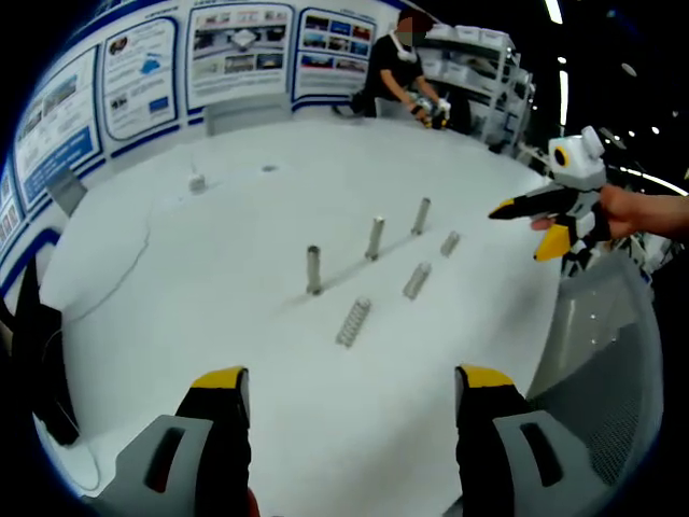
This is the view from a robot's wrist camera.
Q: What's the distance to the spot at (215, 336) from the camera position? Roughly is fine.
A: 0.19 m, roughly.
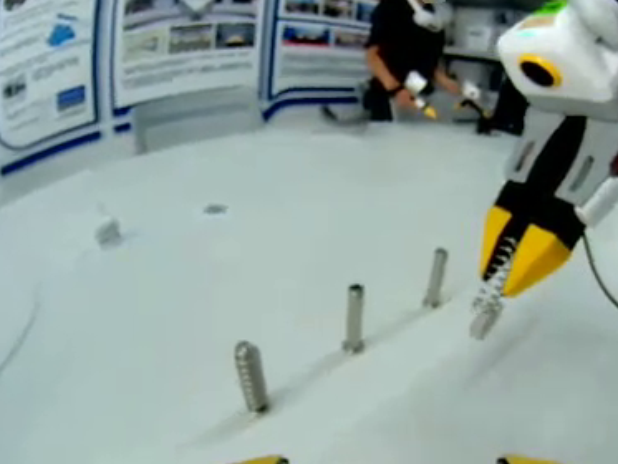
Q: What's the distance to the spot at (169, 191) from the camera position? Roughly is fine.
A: 0.62 m, roughly.
